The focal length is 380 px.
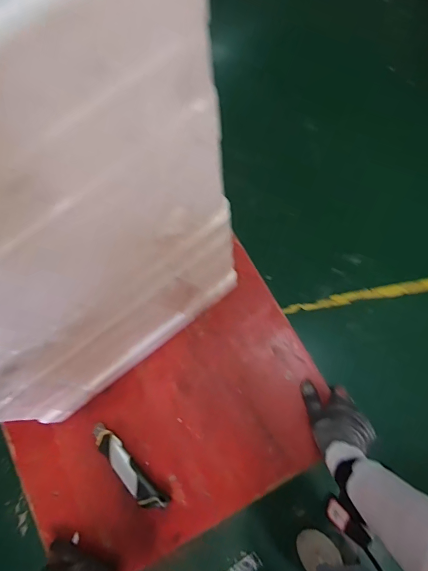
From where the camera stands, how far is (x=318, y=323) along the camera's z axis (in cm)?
140.0

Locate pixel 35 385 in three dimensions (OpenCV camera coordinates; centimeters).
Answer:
(-21.2, 11.9, 46.1)

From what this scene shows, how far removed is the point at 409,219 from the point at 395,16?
4.668 feet

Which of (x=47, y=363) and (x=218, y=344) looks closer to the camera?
(x=47, y=363)

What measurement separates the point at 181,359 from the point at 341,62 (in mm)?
2525

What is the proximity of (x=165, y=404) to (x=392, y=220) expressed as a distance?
1338 mm

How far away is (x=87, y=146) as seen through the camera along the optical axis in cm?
22.2

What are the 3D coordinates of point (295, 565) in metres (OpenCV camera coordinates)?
(0.239, 0.813, 1.121)

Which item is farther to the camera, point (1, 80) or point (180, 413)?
point (180, 413)

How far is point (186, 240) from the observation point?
41.3 cm

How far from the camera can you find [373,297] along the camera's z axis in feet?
4.512

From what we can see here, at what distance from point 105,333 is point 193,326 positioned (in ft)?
0.774

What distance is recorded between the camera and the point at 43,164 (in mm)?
210

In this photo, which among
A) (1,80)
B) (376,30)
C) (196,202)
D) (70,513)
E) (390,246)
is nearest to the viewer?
(1,80)

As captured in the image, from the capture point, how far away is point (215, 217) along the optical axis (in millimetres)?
418

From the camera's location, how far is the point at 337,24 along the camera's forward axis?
2358 millimetres

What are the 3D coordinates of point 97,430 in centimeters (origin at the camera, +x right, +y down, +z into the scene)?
(-18.9, 23.7, 63.3)

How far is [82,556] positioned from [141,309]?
38.4 centimetres

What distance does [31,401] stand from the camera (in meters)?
0.492

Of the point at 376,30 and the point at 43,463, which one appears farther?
the point at 376,30

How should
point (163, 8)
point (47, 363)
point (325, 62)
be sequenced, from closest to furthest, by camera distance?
point (163, 8) → point (47, 363) → point (325, 62)

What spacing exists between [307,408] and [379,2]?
2479mm

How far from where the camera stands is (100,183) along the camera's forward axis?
9.90 inches
